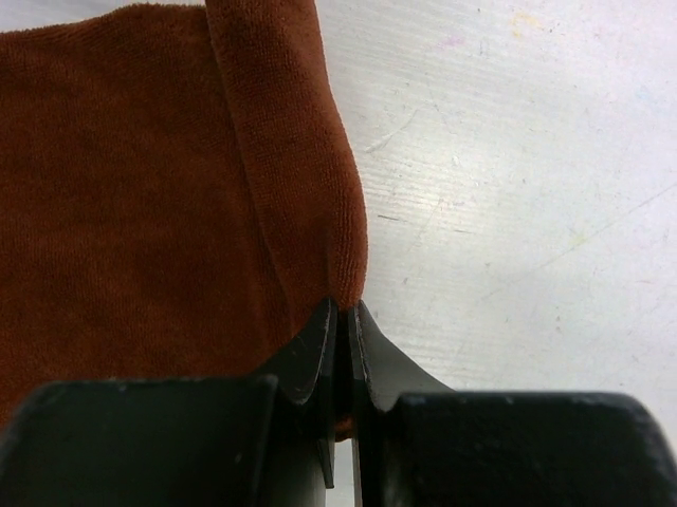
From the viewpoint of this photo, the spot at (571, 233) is 20 cm away.
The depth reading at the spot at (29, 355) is 16 cm.
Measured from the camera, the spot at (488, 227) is 19 cm away.
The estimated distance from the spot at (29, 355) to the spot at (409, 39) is 20 cm.
